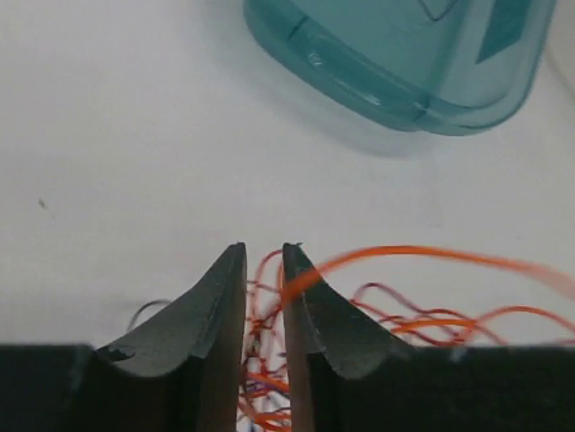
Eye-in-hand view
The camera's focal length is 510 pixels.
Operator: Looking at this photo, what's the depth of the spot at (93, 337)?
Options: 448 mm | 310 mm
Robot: 310 mm
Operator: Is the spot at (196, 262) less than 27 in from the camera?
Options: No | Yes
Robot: Yes
